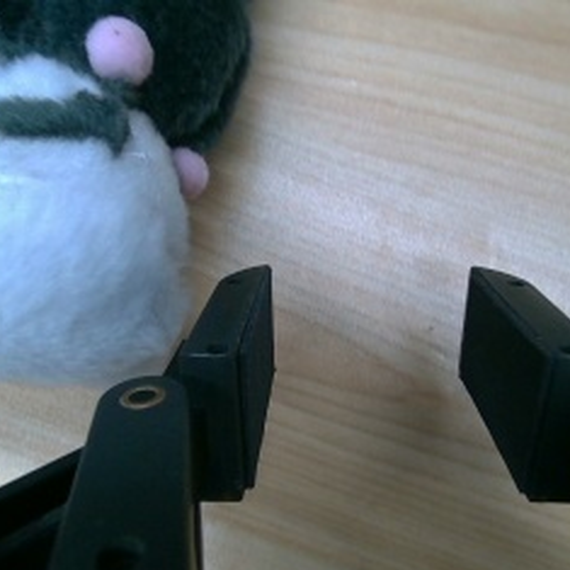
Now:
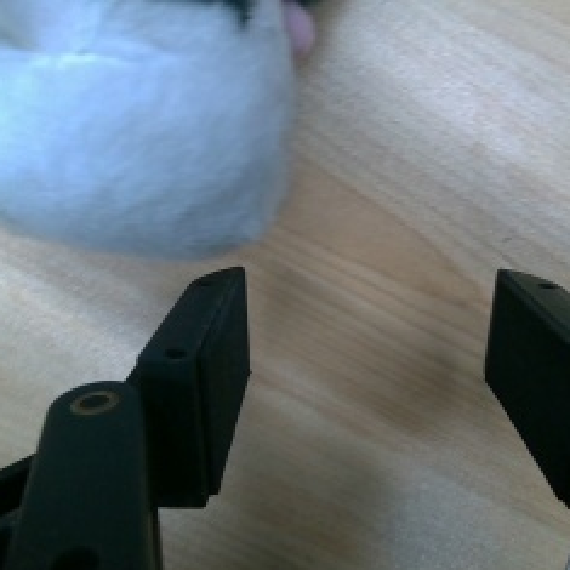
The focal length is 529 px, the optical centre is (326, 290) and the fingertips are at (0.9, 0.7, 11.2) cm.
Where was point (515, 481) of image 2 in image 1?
out of view
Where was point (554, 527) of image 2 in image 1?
out of view
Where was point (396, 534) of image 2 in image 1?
out of view
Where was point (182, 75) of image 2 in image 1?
[56, 195]
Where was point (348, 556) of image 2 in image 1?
out of view
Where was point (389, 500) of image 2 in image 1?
out of view
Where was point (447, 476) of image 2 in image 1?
out of view
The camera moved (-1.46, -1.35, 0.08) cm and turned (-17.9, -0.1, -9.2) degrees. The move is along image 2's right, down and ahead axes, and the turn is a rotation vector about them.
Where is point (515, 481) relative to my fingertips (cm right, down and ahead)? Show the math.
In image 1: out of view, so can't triangulate
Estimated depth ≈ 12.0 cm
Right of the camera = (x - centre x) · depth / focal length = (515 - 326) · 12.0 / 529 = 4.3 cm
Down from the camera = (y - centre y) · depth / focal length = (481 - 290) · 12.0 / 529 = 4.3 cm
Offset = (right, down, depth) - fingertips = (4.3, 4.3, 12.0) - (0.9, 0.7, 11.2) = (3.4, 3.6, 0.8) cm
Is that point where the fingertips would close? no
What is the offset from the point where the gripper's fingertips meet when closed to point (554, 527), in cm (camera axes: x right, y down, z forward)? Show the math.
In image 1: out of view, so can't triangulate
Estimated depth ≈ 12.2 cm
Right of the camera = (x - centre x) · depth / focal length = (554 - 326) · 12.2 / 529 = 5.3 cm
Down from the camera = (y - centre y) · depth / focal length = (527 - 290) · 12.2 / 529 = 5.5 cm
Offset = (right, down, depth) - fingertips = (5.3, 5.5, 12.2) - (0.9, 0.7, 11.2) = (4.4, 4.8, 1.0) cm
Is that point where the fingertips would close? no
